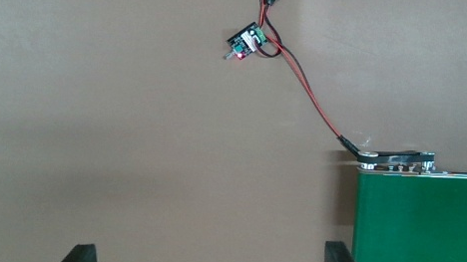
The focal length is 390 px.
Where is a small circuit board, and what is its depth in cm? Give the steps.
Location: (244, 42)
Opposite edges: (224, 57), (261, 31)
Span in pixels = √((261 - 224)² + (57 - 31)²) = 45 px
True span ≈ 6.5 cm
Depth = focal length × true span / span in pixels = 390 × 6.5 / 45 = 56.3 cm
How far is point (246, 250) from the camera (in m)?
0.596
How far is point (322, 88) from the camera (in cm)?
58.1
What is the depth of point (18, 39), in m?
0.554
